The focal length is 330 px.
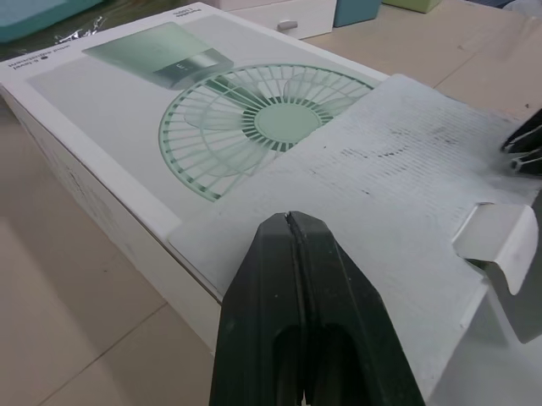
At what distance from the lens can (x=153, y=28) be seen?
0.209 meters

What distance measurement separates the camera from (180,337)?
0.160 meters

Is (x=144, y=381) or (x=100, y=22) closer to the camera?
(x=144, y=381)

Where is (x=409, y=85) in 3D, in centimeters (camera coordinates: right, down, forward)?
(7.1, -6.1, 17.3)

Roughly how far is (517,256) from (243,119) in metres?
0.112

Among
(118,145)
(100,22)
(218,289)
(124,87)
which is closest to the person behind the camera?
(218,289)

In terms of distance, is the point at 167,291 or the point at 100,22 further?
the point at 100,22

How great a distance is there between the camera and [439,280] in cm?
9.7

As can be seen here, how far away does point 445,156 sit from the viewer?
136 mm

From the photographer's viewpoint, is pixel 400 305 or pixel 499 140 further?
pixel 499 140

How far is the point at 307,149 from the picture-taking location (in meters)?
0.134

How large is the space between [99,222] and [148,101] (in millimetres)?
77

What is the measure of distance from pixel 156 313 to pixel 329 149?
117 mm

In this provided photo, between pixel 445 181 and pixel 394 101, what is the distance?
2.23 inches

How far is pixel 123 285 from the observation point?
0.177 meters

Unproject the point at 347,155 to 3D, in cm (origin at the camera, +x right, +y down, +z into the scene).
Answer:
(3.0, -1.9, 13.3)

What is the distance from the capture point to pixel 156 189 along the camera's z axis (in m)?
0.117

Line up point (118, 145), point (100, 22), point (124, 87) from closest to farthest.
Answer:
point (118, 145) < point (124, 87) < point (100, 22)

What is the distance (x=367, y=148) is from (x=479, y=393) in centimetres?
12.2

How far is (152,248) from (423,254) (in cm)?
9.0

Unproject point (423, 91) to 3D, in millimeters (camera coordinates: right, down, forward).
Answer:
(77, -57, 170)

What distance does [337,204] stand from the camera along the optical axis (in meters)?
0.115

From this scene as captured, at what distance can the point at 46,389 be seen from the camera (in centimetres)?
14.2
